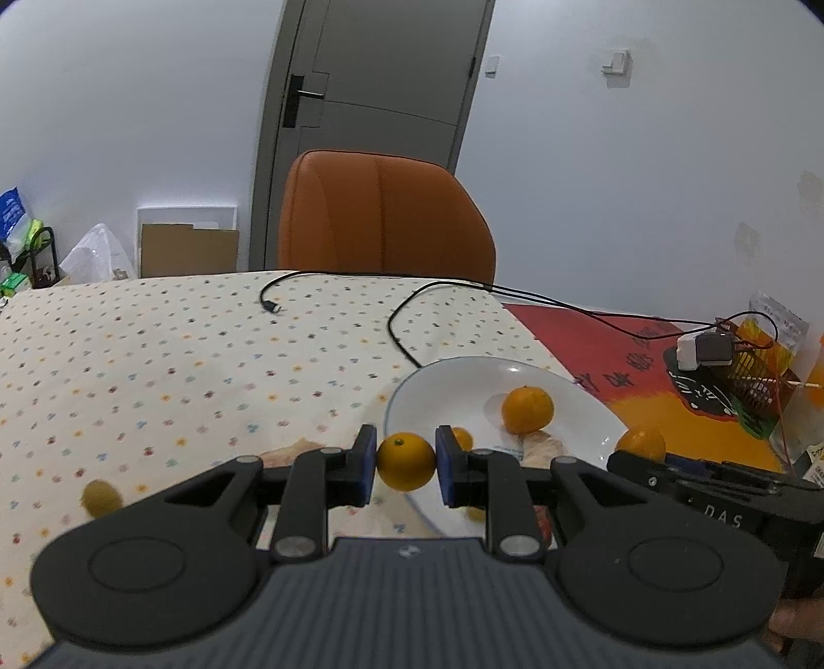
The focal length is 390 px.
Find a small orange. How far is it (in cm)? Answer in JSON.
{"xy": [528, 409], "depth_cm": 28.9}
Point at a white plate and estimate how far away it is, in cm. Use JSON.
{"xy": [453, 391], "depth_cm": 30.9}
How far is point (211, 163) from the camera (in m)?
1.313
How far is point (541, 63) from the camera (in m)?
1.055
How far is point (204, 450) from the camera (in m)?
0.231
